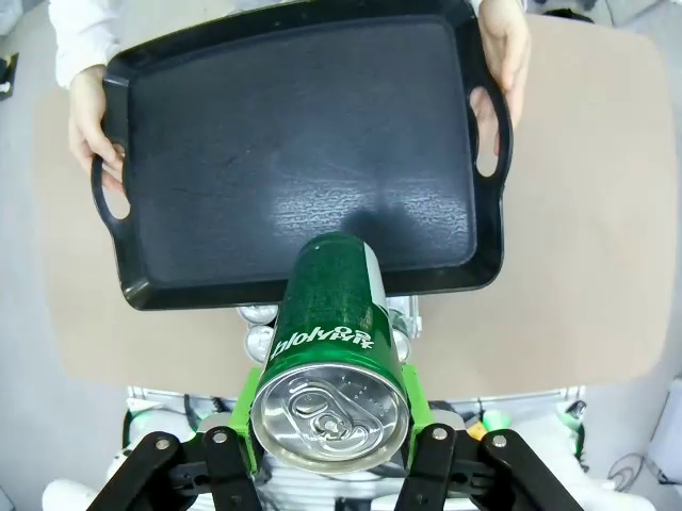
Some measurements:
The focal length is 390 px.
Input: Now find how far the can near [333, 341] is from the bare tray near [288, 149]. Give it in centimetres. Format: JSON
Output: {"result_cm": 27.3}
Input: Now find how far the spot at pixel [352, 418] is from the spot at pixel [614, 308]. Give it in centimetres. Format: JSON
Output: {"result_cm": 60.4}
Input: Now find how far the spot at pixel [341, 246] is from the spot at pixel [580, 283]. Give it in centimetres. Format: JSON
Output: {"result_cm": 48.2}
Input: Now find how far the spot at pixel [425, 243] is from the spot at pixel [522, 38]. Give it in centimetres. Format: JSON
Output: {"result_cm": 20.5}
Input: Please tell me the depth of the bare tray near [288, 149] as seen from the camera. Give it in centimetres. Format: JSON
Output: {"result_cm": 34.8}
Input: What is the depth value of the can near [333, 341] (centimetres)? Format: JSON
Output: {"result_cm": 11.2}
